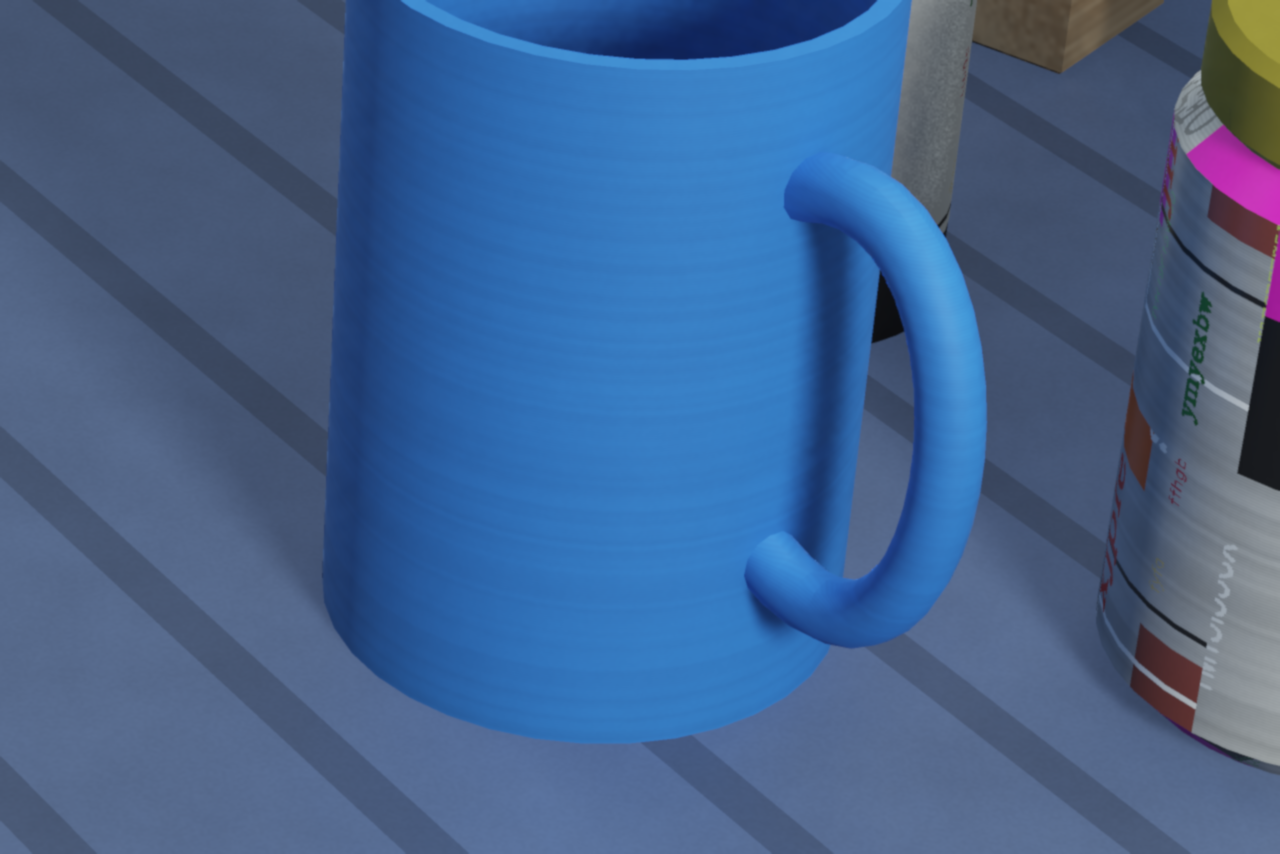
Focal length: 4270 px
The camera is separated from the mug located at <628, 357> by sixty centimetres.
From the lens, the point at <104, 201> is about seventy-six centimetres away.
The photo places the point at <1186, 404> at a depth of sixty-two centimetres.
